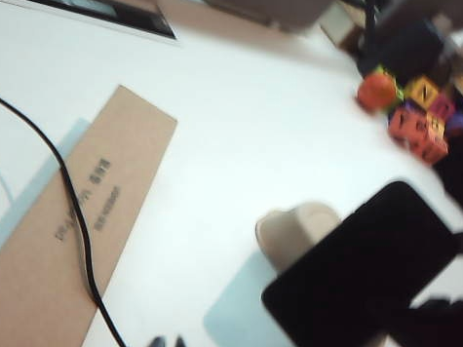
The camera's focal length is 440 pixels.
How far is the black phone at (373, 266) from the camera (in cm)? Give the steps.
Physical size ~ 15.9 cm
Edge pixels: (290, 338), (435, 213)
Apparent size = sqrt((435 - 290)**2 + (338 - 213)**2) = 191 px
Distance from the camera = focal length * physical size / apparent size = 440 * 15.9 / 191 = 36.6 cm
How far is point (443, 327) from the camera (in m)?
0.32
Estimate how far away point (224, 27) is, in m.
0.83
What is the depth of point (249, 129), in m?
0.64
